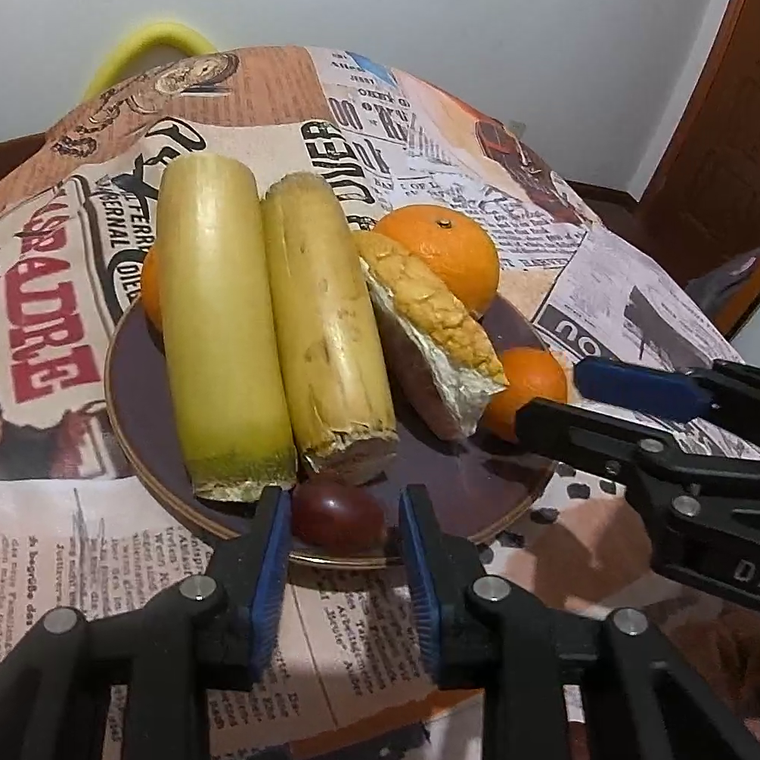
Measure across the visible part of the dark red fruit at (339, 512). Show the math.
Actual size ≈ 2.0 cm
Opposite edges: (327, 551), (349, 485)
Size in pixels = √((349 − 327)² + (551 − 485)²) = 70 px
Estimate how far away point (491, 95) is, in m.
1.380
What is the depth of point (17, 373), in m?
0.158
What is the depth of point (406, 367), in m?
0.166
